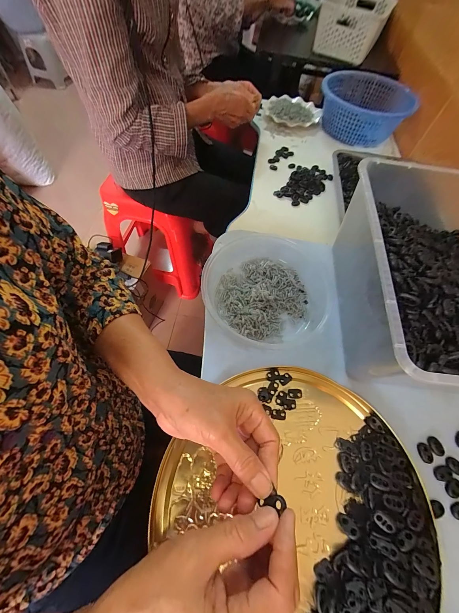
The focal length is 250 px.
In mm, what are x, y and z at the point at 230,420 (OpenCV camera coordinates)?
(1, 99, 216)

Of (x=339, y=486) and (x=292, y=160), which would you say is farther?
(x=292, y=160)

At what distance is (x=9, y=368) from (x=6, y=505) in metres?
0.115

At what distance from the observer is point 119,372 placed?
27.1 cm

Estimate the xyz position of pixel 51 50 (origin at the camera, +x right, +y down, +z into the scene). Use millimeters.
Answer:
(-1274, -1830, 1774)

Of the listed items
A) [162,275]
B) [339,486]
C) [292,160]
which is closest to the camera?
[339,486]

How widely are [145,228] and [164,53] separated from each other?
2.537 feet

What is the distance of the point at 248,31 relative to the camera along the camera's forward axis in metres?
1.392

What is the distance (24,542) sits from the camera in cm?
22.6

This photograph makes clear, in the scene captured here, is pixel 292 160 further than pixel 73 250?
Yes

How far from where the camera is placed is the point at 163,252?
1.356 meters

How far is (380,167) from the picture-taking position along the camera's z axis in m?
0.339

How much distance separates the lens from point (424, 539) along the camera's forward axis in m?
0.250

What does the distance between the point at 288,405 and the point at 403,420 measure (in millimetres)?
155

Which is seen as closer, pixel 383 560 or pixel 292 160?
pixel 383 560

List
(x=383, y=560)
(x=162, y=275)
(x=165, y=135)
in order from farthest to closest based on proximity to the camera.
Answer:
1. (x=162, y=275)
2. (x=165, y=135)
3. (x=383, y=560)

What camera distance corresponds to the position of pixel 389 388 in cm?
34.1

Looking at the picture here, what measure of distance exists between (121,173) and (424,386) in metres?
0.828

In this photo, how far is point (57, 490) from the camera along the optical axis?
0.245 meters

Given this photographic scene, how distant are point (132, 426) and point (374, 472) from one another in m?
0.321

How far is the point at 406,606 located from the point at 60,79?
117.75 inches

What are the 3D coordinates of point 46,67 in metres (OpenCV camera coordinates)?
(-1.388, -1.810, 1.875)

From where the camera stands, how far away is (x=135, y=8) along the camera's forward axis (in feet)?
1.572
